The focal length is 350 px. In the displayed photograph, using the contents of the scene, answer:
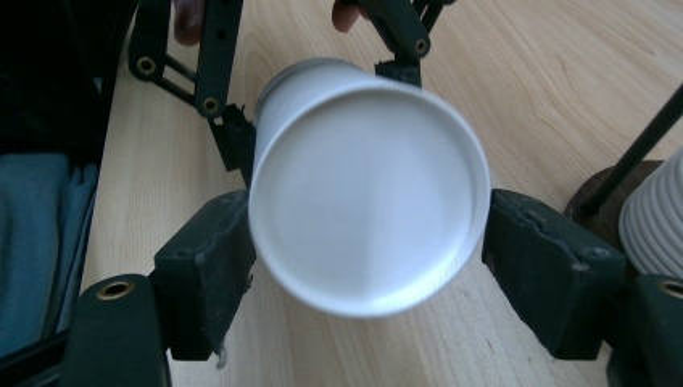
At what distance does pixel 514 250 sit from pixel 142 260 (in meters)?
0.206

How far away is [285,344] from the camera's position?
17.3 centimetres

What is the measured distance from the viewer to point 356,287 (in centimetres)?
10.0

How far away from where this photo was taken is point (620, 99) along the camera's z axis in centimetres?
23.3

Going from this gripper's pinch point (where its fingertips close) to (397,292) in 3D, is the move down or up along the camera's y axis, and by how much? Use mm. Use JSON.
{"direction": "down", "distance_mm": 22}

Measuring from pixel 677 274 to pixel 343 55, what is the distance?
25.0 cm

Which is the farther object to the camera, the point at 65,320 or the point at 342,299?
the point at 65,320

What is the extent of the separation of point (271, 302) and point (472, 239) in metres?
0.133

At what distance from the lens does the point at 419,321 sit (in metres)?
0.172

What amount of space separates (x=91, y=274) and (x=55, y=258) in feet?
0.066

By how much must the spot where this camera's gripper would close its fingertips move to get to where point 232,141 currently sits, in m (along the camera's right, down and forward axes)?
(-0.049, -0.026, 0.019)

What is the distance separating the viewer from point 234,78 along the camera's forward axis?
0.293 m

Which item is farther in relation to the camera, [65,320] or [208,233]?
[65,320]

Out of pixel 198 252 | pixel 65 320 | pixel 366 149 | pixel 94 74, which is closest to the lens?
pixel 198 252

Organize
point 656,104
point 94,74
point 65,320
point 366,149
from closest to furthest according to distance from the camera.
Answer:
point 366,149 → point 65,320 → point 656,104 → point 94,74

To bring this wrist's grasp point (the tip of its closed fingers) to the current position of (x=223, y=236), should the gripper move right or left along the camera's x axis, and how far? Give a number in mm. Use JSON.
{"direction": "left", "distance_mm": 34}

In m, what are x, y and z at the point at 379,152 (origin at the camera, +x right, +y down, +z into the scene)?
(0.010, -0.010, 0.088)

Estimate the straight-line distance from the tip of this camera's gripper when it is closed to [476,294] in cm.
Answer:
9.7

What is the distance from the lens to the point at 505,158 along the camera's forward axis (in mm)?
218

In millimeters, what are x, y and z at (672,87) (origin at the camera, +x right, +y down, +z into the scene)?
(222, -70, 233)

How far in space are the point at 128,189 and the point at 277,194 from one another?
0.657 feet

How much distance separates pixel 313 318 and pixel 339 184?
4.38 inches

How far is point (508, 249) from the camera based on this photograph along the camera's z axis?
8.4 centimetres

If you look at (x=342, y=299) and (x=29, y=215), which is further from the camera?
(x=29, y=215)

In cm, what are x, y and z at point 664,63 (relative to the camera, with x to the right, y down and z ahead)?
(22.8, -9.1, 24.6)

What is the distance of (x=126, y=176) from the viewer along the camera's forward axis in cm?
24.8

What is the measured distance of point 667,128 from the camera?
12.7 centimetres
